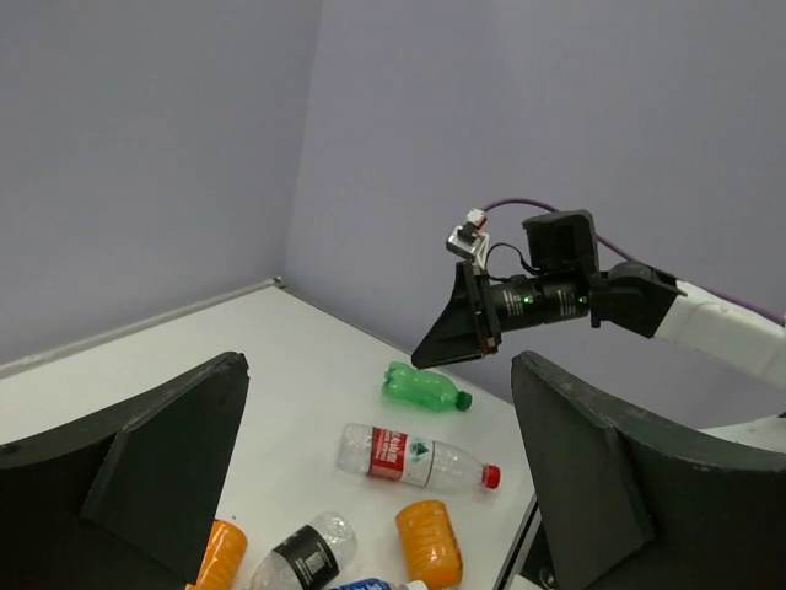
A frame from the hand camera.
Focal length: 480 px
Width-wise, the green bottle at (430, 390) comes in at six centimetres.
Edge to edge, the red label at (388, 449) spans four centimetres.
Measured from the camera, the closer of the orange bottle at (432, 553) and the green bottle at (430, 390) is the orange bottle.
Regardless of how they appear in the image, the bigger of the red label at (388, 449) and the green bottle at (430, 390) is the green bottle.
